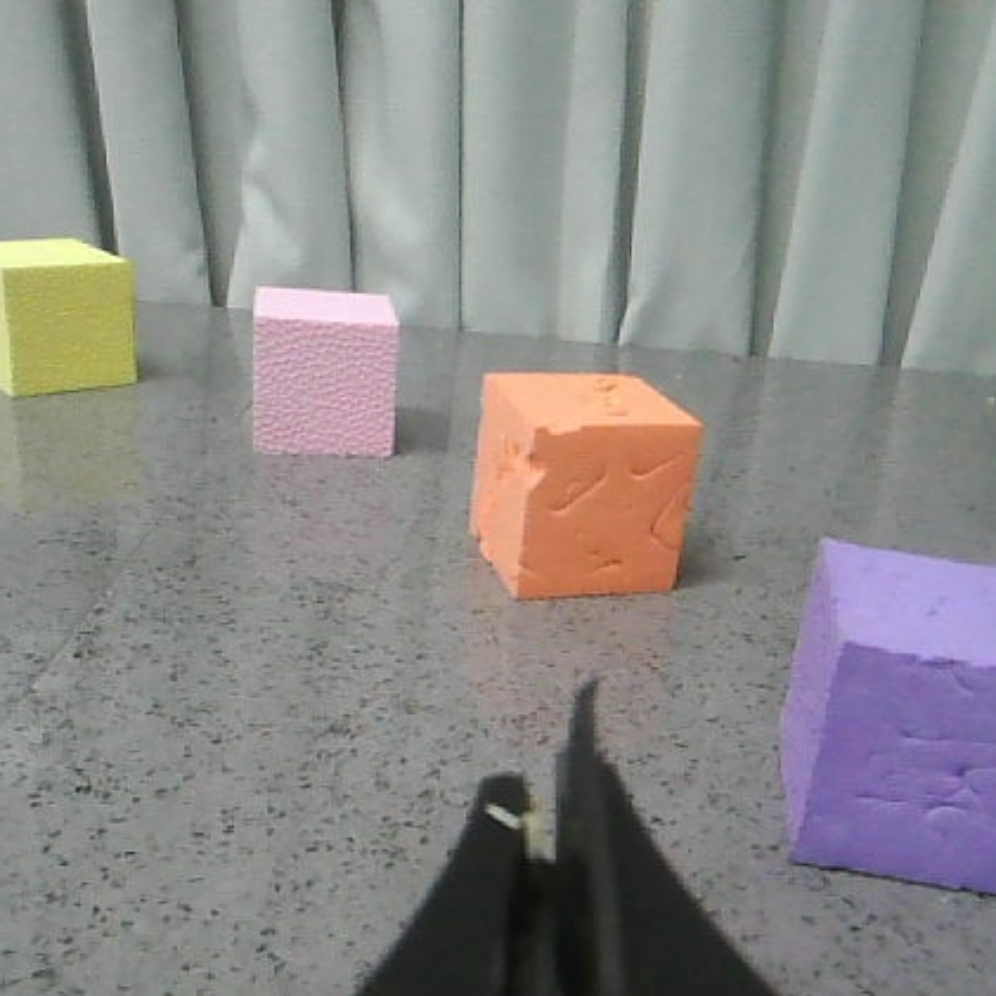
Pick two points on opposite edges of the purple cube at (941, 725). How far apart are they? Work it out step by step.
True span ~ 7.9 cm
Endpoints: (916, 879), (969, 564)
Apparent span = sqrt((969 - 916)**2 + (879 - 564)**2) = 319 px
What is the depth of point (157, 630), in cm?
34.9
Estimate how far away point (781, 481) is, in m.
0.532
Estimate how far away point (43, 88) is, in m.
0.699
